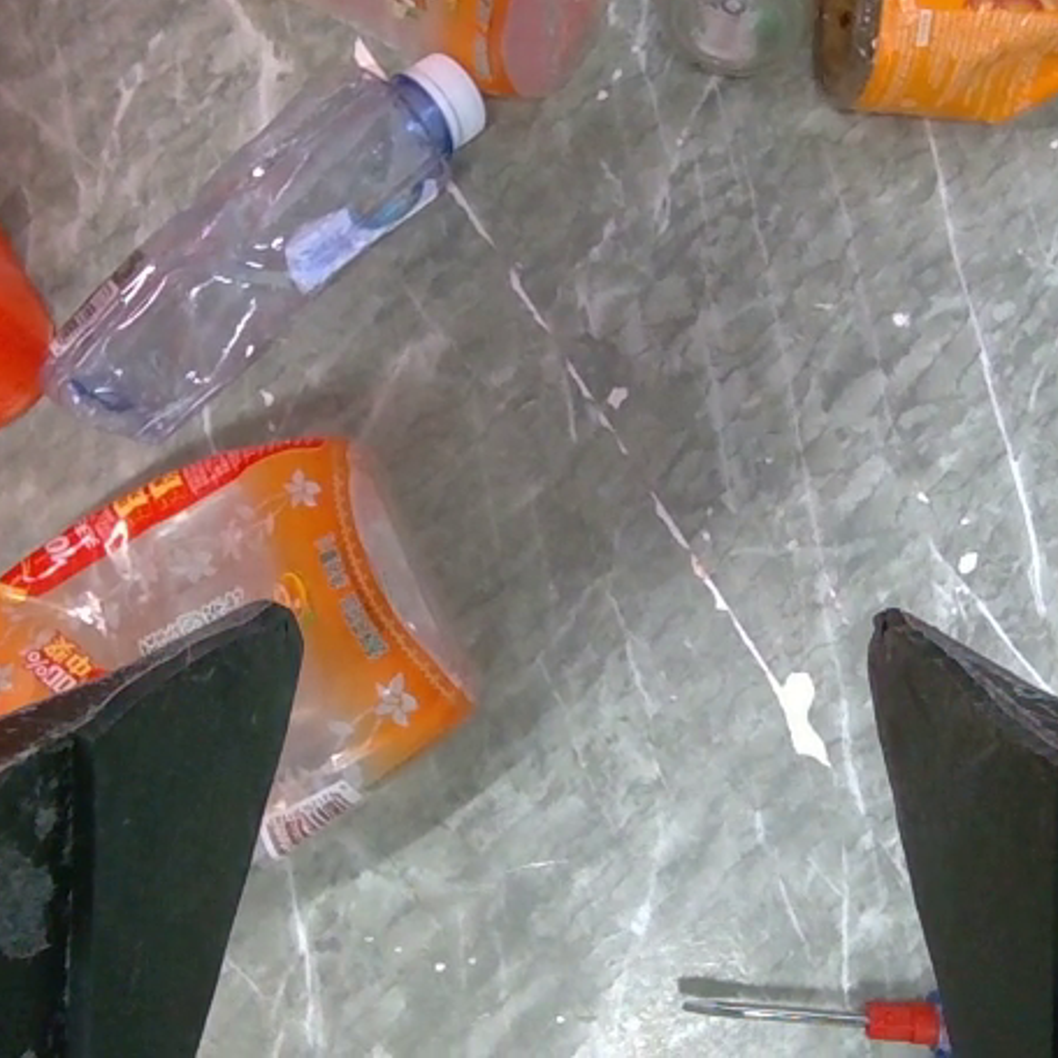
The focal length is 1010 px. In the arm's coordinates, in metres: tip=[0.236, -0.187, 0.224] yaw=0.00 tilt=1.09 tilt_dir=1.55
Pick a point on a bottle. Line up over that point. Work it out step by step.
Bottle: at (339, 170)
Spot straight below the gripper: (575, 678)
Gap right in the image: about -0.084 m
Gap up in the image: about 0.166 m
Image right, in the arm's axes = (cos(yaw), sin(yaw)) = (cos(0.00), sin(0.00)) = (1.000, 0.000)
Image up, in the arm's axes = (-sin(yaw), cos(yaw)) = (0.000, 1.000)
Move = gap right * image right + gap up * image up = -0.084 * (1.000, 0.000) + 0.166 * (0.000, 1.000) = (-0.084, 0.166) m
New position = tip + move = (0.236, -0.187) + (-0.084, 0.166) = (0.152, -0.021) m
Length of the move = sqrt((-0.084)^2 + 0.166^2) = 0.186 m
Lined up to begin with (within 0.02 m)? 0.186 >= 0.02, so no
